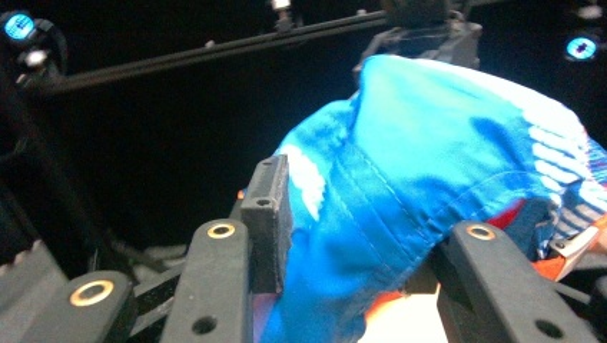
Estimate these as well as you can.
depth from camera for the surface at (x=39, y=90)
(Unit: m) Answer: 1.081 m from the camera.
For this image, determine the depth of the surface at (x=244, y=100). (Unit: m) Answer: Close to 1.152 m.
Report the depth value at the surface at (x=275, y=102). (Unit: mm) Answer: Approximately 1143 mm.
